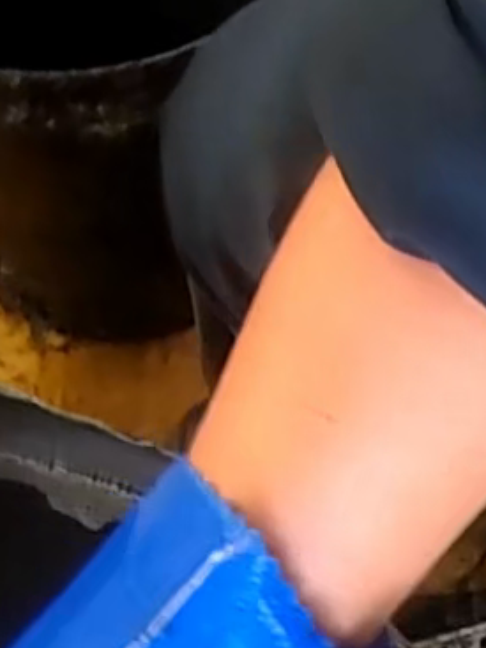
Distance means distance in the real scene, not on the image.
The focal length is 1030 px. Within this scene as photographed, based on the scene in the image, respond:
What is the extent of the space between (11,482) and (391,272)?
0.266 m

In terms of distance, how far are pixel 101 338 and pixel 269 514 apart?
555 millimetres

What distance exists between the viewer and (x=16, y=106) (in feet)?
1.508

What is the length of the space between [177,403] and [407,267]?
21.35 inches

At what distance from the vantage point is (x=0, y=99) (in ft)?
1.509

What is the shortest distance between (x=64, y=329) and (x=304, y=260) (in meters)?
0.548

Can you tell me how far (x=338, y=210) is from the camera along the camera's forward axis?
0.233 metres

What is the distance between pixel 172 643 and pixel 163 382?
0.543 meters

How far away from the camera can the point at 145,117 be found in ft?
1.520

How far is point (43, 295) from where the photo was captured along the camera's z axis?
0.714 m

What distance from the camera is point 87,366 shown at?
771 mm

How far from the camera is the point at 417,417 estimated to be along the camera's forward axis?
0.755 feet

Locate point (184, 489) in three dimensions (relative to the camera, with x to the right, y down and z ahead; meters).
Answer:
(-0.014, 0.039, 0.244)

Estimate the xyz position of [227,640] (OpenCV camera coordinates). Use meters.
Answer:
(-0.003, 0.068, 0.224)

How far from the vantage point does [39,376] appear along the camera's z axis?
0.762m

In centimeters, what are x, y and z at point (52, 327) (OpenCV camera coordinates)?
(-14.3, 0.2, 77.2)

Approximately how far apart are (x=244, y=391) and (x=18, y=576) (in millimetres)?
214

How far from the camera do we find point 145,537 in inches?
9.70
